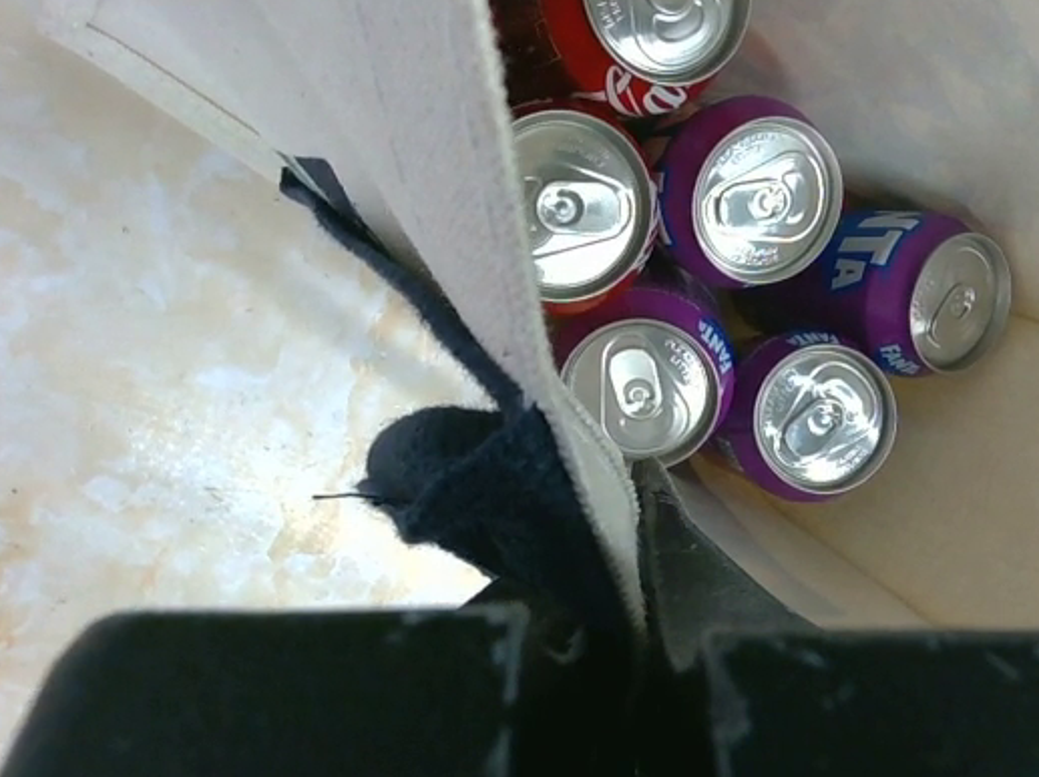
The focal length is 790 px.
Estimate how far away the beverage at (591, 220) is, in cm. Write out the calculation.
True span ≈ 5.5 cm
Opposite edges: (574, 105), (603, 298)
Span in the image = √((603 - 574)² + (298 - 105)²) = 195 px
Distance = focal length · true span / span in the image = 790 · 5.5 / 195 = 22.3 cm
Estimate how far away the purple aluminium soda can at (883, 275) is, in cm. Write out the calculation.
True span ≈ 5.2 cm
Opposite edges: (860, 344), (906, 211)
Span in the image = √((906 - 860)² + (344 - 211)²) = 141 px
Distance = focal length · true span / span in the image = 790 · 5.2 / 141 = 29.1 cm
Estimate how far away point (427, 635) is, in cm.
3.4
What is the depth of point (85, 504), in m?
0.317
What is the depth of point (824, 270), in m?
0.302
